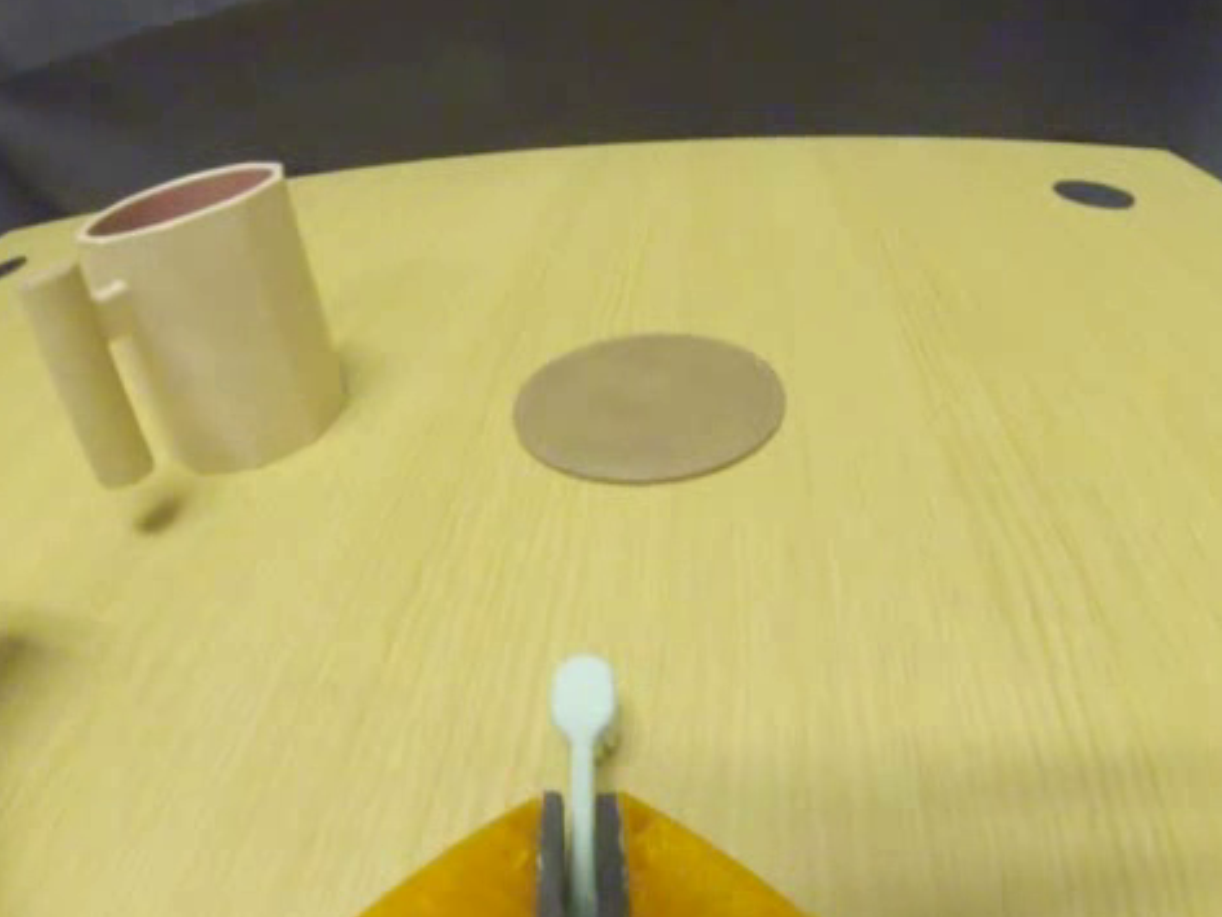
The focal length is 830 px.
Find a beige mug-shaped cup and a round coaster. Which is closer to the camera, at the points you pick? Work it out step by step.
Beige mug-shaped cup: pixel (179, 281), depth: about 21.5 cm
Round coaster: pixel (651, 405), depth: about 27.0 cm
Compare the depths: 21.5 < 27.0
Closer: beige mug-shaped cup
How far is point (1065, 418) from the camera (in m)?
0.24
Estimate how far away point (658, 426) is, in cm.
25.9
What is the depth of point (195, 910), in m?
0.13
